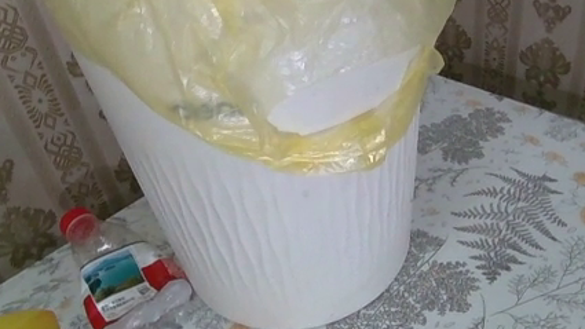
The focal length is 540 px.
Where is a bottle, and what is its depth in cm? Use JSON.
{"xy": [131, 287], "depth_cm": 45.7}
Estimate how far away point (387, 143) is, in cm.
33.4
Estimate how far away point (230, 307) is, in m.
0.437
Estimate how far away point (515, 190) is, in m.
0.544
